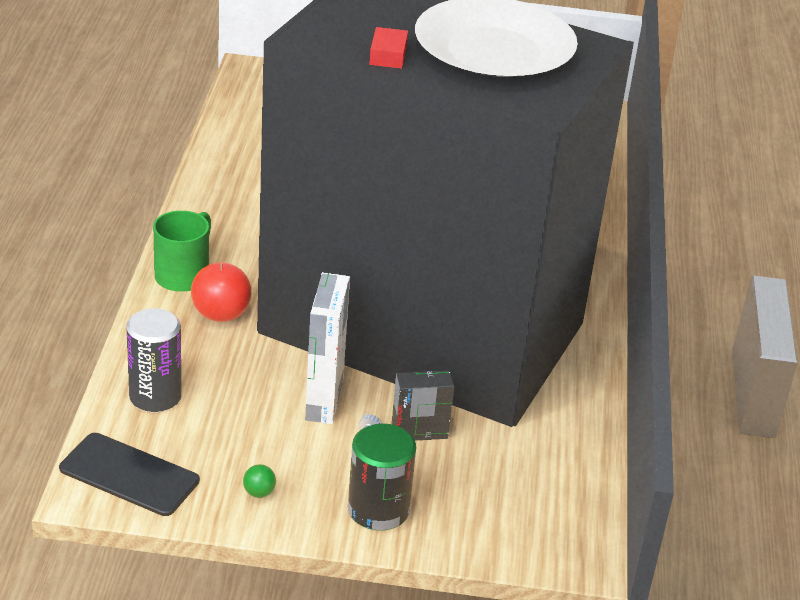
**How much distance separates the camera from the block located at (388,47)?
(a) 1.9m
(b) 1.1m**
(a)

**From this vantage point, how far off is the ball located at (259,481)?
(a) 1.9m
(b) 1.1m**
(a)

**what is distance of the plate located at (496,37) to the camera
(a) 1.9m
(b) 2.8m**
(a)

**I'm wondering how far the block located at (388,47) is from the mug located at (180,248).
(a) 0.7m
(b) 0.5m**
(b)

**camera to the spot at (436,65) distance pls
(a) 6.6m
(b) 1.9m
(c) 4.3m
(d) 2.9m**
(b)

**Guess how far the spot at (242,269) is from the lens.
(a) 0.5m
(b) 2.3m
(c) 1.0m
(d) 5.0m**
(b)

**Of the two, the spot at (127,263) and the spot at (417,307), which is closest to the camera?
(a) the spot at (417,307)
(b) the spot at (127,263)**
(a)

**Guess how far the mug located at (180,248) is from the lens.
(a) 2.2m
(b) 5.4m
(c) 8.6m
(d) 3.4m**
(a)

